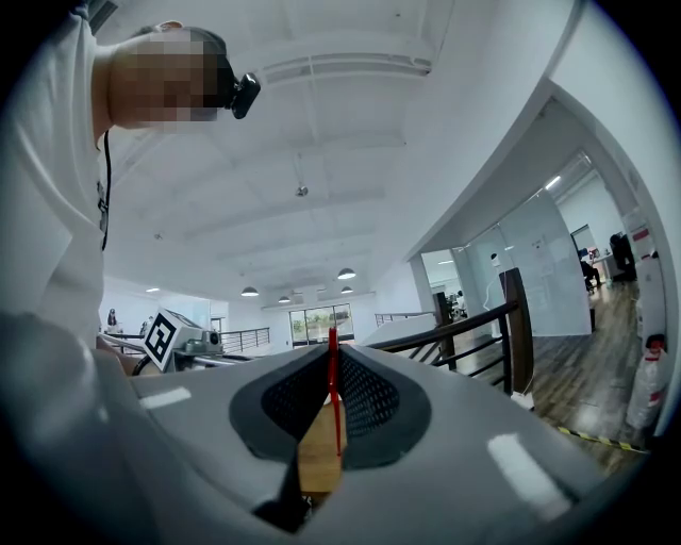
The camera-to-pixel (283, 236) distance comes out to 4.52 m.
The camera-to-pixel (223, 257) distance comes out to 4.87 m.
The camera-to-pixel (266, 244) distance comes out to 4.70 m.
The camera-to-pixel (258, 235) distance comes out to 4.20 m.
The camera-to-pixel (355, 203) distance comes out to 3.69 m.
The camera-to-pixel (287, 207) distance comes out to 3.46 m.
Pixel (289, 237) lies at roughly 4.64 m from the camera.
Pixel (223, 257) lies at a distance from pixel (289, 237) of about 2.57 m.
